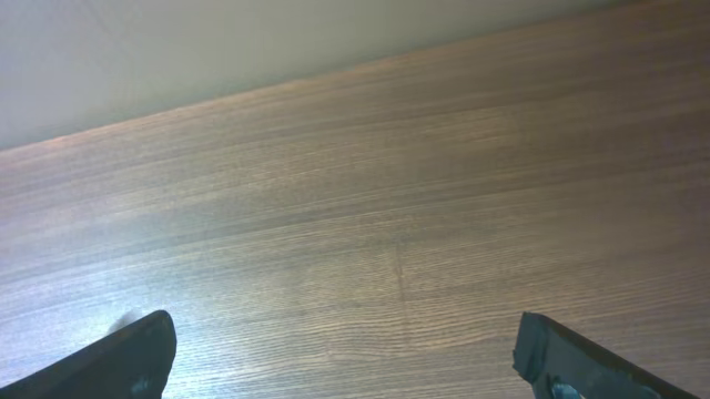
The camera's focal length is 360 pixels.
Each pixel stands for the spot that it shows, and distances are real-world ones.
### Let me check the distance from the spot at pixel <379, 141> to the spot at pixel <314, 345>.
24.3 centimetres

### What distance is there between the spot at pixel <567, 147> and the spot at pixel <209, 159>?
43.3 centimetres

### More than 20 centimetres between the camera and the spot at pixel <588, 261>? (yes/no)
Yes

